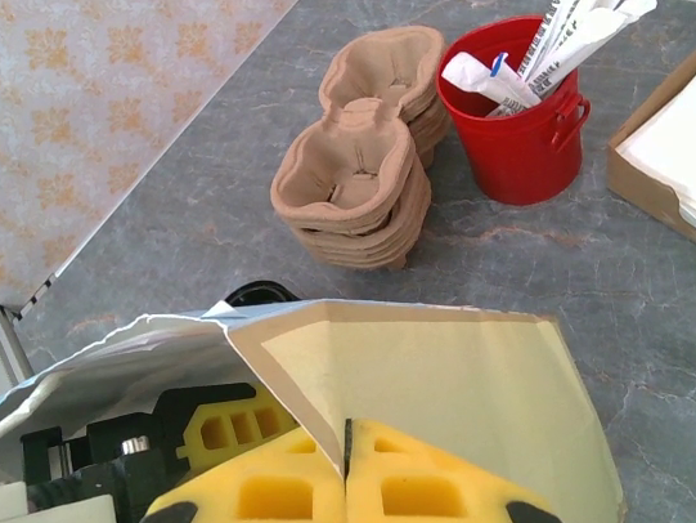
Say how far the point at (556, 262) is from the point at (521, 515).
[A] 16.9 centimetres
[B] 36.2 centimetres
-> [B] 36.2 centimetres
Distance from the point at (268, 343) to the point at (549, 104)?
[A] 45.7 centimetres
[B] 69.7 centimetres
[C] 30.0 centimetres
-> [C] 30.0 centimetres
What's the depth of the point at (43, 447) in this frame?
[A] 3.0 centimetres
[B] 13.9 centimetres
[C] 5.0 centimetres
[D] 8.3 centimetres
-> [B] 13.9 centimetres
Order the point at (597, 111) and the point at (549, 104) by distance to the camera: which is closest?
[A] the point at (597, 111)
[B] the point at (549, 104)
-> [B] the point at (549, 104)
